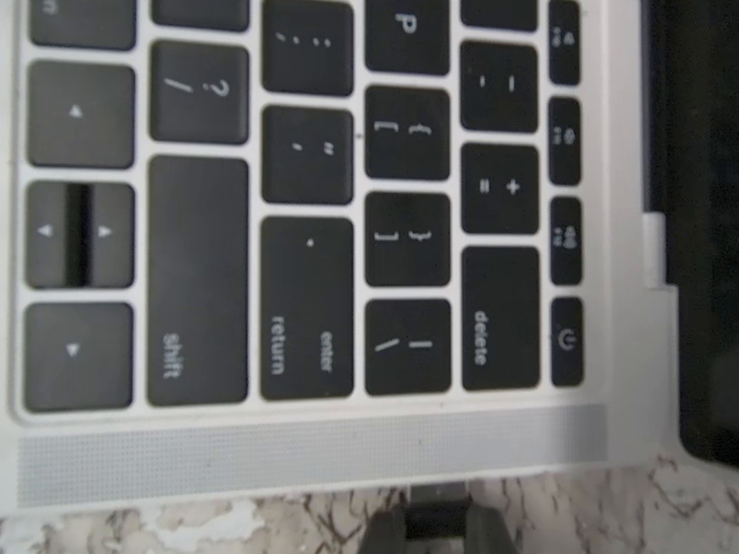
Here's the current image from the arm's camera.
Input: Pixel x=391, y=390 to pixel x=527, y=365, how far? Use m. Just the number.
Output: 0.027
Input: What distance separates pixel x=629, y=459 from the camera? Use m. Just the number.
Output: 0.091
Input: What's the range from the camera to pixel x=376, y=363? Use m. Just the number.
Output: 0.088
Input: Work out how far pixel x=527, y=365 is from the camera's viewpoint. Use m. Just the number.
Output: 0.090
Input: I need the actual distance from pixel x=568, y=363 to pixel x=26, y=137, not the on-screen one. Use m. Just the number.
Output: 0.100
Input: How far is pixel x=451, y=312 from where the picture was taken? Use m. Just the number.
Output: 0.089
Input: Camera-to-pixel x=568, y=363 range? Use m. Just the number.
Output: 0.091
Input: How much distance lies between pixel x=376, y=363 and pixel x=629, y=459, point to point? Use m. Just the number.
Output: 0.054
